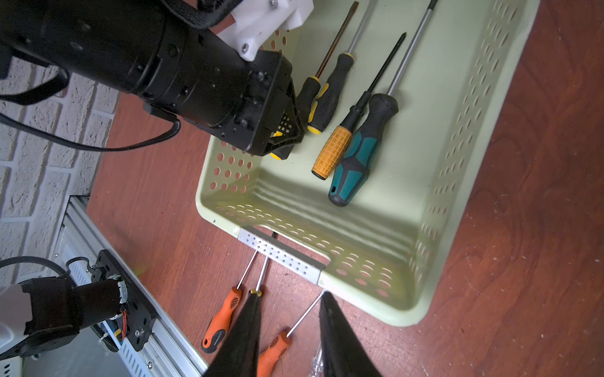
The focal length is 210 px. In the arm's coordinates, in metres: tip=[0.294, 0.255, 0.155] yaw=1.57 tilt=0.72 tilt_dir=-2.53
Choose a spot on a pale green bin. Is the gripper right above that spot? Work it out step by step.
Pale green bin: pixel (384, 240)
Spot straight below the gripper: (334, 263)
Gap right in the image: about 0.033 m
Gap up in the image: about 0.011 m
Image right, in the arm's axes = (cos(yaw), sin(yaw)) = (cos(1.57), sin(1.57)) = (0.001, 1.000)
Image up, in the arm's axes = (-sin(yaw), cos(yaw)) = (-1.000, 0.001)
Move = gap right * image right + gap up * image up = 0.033 * (0.001, 1.000) + 0.011 * (-1.000, 0.001) = (-0.011, 0.033) m
Target = tip + move = (0.294, 0.255) + (-0.011, 0.033) = (0.283, 0.288) m
Length of the move = sqrt((-0.011)^2 + 0.033^2) = 0.035 m
Lined up (within 0.02 m)? 0.035 >= 0.02, so no
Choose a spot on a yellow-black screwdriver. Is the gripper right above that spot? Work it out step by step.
Yellow-black screwdriver: pixel (324, 107)
Spot straight below the gripper: (334, 263)
Gap right in the image: about -0.021 m
Gap up in the image: about 0.142 m
Image right, in the arm's axes = (cos(yaw), sin(yaw)) = (cos(1.57), sin(1.57)) = (0.001, 1.000)
Image up, in the arm's axes = (-sin(yaw), cos(yaw)) = (-1.000, 0.001)
Move = gap right * image right + gap up * image up = -0.021 * (0.001, 1.000) + 0.142 * (-1.000, 0.001) = (-0.142, -0.021) m
Target = tip + move = (0.294, 0.255) + (-0.142, -0.021) = (0.152, 0.234) m
Length of the move = sqrt((-0.142)^2 + (-0.021)^2) = 0.144 m
Lined up (within 0.02 m)? 0.144 >= 0.02, so no
